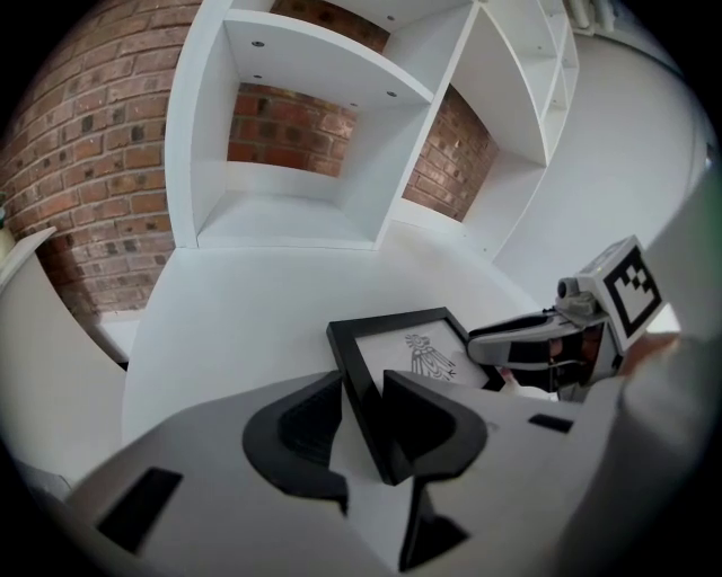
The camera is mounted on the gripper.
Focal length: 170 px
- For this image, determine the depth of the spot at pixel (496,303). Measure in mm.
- roughly 324 mm
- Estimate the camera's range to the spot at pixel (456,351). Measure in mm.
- roughly 151 mm
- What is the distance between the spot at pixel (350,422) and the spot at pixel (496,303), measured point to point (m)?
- roughly 0.390 m
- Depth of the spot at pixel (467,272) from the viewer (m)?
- roughly 0.409 m
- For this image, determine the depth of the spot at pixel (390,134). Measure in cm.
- roughly 21.9 cm
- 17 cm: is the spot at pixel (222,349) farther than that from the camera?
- no
